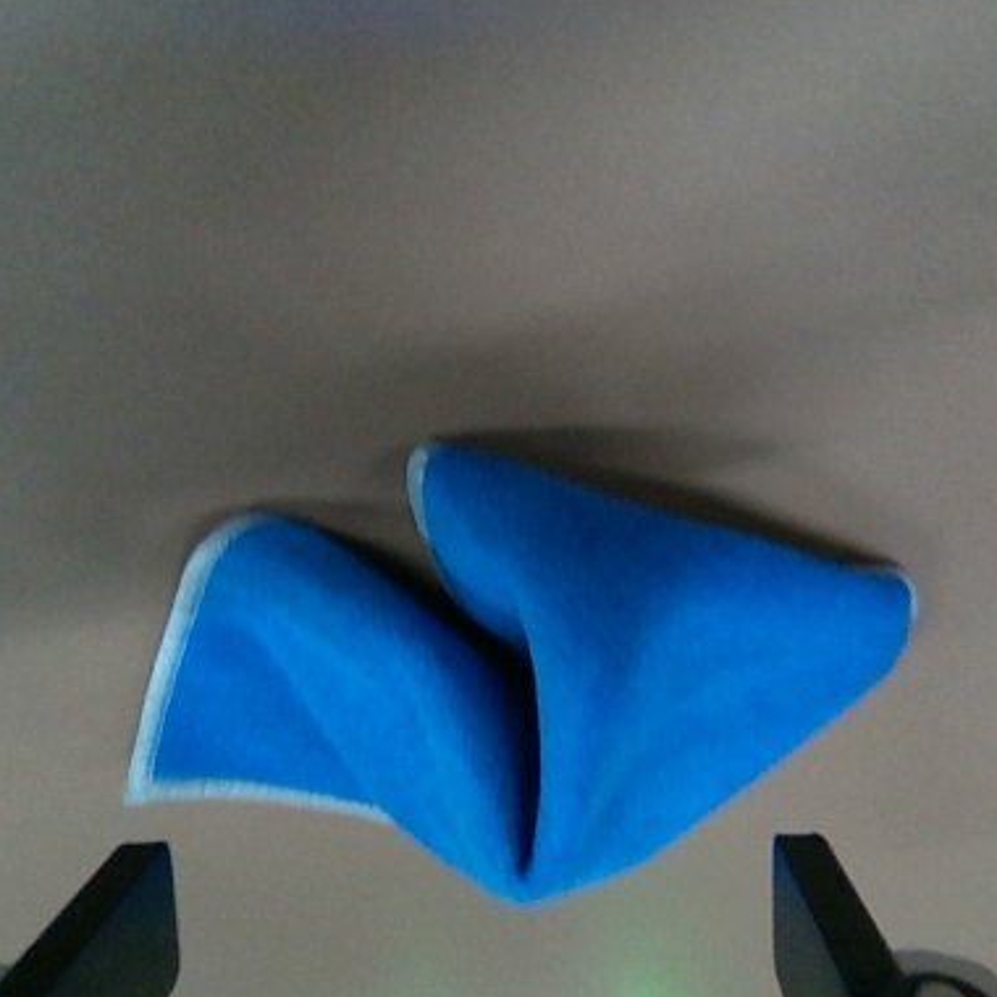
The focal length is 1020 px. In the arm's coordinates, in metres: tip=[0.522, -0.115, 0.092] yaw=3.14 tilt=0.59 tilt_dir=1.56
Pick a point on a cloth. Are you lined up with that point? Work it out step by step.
Cloth: pixel (541, 675)
Going straight down, the gripper lands at: (493, 535)
Gap right in the picture ≈ 0.010 m
Gap up in the picture ≈ -0.020 m
Picture right, in the arm's axes = (cos(yaw), sin(yaw)) = (cos(3.14), sin(3.14)) = (-1.000, 0.002)
Picture up, in the arm's axes = (-sin(yaw), cos(yaw)) = (-0.002, -1.000)
Move = gap right * picture right + gap up * picture up = 0.010 * (-1.000, 0.002) + (-0.020) * (-0.002, -1.000) = (-0.010, 0.020) m
New position = tip + move = (0.522, -0.115) + (-0.010, 0.020) = (0.512, -0.095) m
Distance to move = sqrt((-0.010)^2 + 0.020^2) = 0.022 m
Lined up (within 0.02 m)? 0.022 >= 0.02, so no
